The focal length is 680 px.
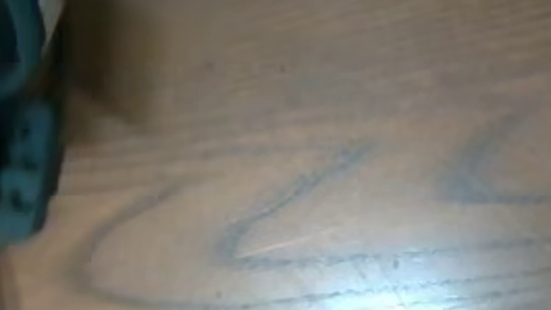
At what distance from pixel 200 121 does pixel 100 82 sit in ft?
0.216

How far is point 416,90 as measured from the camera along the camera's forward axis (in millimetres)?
362

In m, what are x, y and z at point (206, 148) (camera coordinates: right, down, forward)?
(-0.038, -0.003, 0.398)

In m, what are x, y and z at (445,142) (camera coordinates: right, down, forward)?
(0.093, -0.007, 0.359)

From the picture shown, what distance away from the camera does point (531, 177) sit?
1.141 ft

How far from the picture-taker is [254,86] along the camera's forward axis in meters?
0.387

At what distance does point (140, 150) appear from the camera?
1.346 feet

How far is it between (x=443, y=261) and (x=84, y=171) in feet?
0.722

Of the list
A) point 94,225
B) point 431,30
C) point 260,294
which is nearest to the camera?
point 431,30

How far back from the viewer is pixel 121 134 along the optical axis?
1.355 feet

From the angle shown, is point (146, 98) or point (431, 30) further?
point (146, 98)

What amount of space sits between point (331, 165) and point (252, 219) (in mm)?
57

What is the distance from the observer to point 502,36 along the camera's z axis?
347mm

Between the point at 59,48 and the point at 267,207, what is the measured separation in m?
0.155

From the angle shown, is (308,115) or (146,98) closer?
(308,115)

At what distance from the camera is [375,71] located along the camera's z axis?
14.47 inches

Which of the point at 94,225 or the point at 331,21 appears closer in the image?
the point at 331,21

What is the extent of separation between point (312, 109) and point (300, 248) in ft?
0.262

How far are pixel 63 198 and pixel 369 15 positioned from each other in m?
0.215

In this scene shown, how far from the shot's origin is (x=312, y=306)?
0.388m

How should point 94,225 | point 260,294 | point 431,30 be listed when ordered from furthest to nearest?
point 94,225
point 260,294
point 431,30

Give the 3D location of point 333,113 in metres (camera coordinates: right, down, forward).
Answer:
(0.033, -0.023, 0.376)

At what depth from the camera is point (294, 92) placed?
38.1 centimetres
